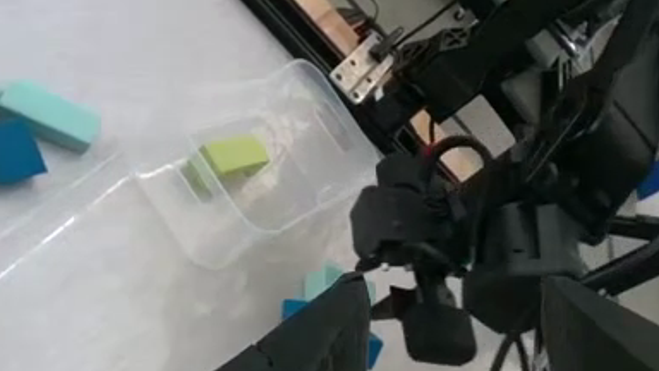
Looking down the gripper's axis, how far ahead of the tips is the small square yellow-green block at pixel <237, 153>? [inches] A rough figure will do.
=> It's 14 inches.
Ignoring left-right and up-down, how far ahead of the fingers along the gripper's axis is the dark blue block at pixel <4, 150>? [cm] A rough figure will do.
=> It's 24 centimetres.
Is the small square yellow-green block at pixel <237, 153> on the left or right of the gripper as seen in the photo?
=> Left!
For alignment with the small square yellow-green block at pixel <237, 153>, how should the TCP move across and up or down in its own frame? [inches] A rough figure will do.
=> It's 6 inches left and 3 inches down in the gripper's frame.
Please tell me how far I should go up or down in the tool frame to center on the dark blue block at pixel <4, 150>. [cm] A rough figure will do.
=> The up/down offset of the dark blue block at pixel <4, 150> from the tool axis, in the gripper's own frame, is 3 centimetres down.
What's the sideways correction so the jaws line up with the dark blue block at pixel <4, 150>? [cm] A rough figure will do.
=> It comes to 26 centimetres left.
